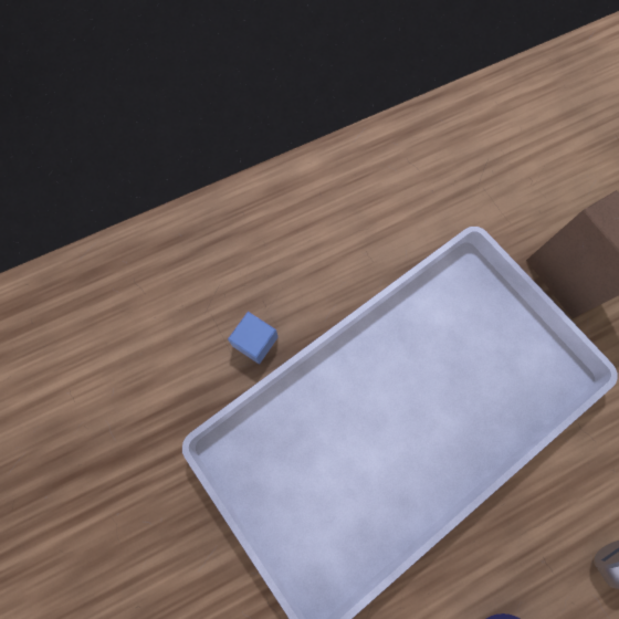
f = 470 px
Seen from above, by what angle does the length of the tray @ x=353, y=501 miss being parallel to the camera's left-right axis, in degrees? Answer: 37
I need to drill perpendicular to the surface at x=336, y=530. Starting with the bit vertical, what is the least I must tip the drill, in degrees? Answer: 0
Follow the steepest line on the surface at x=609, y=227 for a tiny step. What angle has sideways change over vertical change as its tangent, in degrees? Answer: 89
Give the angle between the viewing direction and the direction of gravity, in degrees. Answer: 17
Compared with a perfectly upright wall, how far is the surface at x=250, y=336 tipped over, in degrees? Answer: 90
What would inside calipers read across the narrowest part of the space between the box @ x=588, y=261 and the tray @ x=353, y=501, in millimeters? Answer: 16
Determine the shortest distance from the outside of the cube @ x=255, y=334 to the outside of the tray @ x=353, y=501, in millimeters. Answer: 14
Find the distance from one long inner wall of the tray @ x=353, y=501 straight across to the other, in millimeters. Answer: 137
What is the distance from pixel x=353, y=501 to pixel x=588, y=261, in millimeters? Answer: 220
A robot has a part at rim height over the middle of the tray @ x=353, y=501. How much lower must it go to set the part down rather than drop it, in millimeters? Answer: 19
